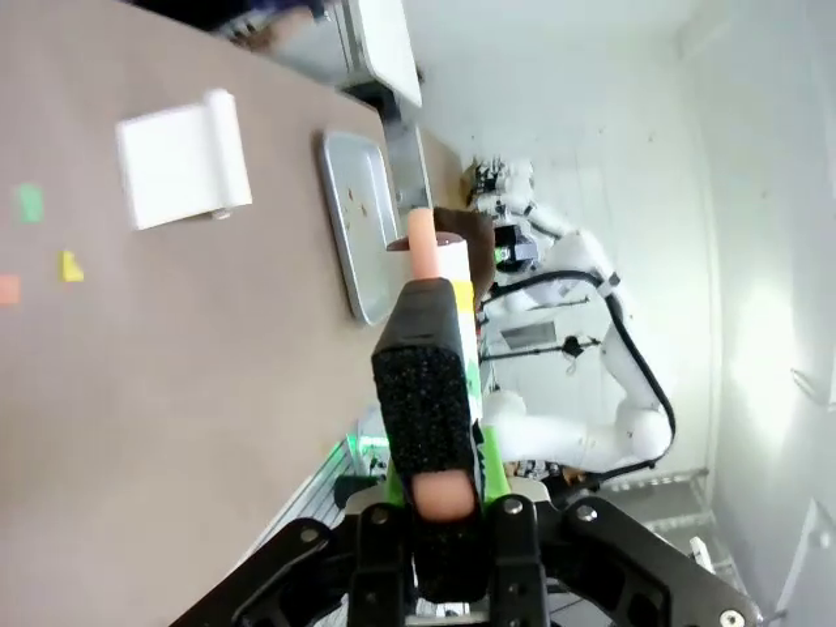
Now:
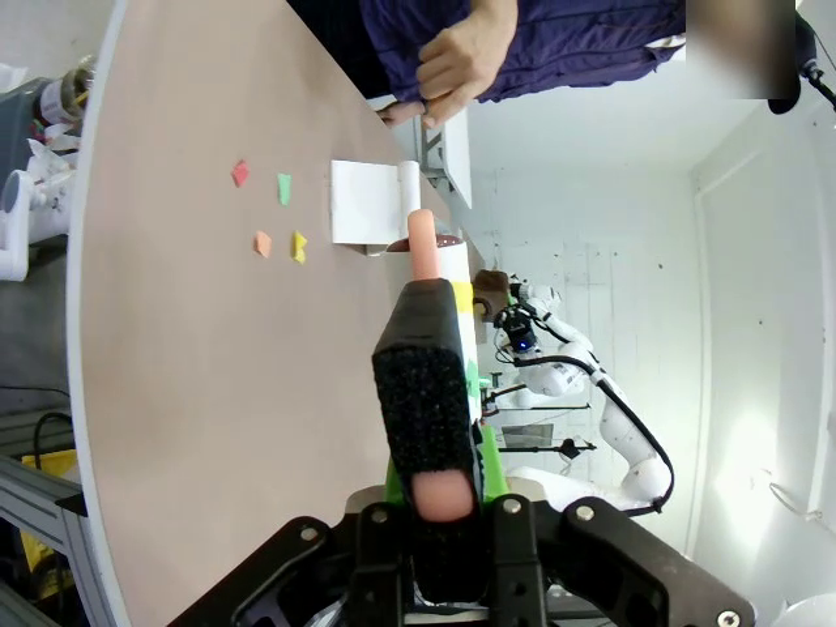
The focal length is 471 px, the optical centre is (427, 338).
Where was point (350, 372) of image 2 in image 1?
[211, 376]
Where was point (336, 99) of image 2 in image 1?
[123, 48]
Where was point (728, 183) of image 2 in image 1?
[713, 50]
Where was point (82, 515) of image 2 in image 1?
out of view
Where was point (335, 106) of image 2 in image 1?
[122, 56]
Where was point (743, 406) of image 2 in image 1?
[755, 287]
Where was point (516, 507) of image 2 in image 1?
on the gripper
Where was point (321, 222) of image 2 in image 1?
[113, 212]
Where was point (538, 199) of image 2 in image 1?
[512, 84]
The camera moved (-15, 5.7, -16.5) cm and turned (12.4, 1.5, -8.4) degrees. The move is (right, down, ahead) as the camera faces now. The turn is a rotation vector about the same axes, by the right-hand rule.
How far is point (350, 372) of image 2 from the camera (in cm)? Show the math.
Same point in image 1: (211, 376)
Lens distortion: too large to triangulate
Estimated depth ≈ 60.2 cm
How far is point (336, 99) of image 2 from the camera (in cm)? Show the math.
Same point in image 1: (123, 48)
Lens distortion: too large to triangulate
Estimated depth ≈ 54.5 cm
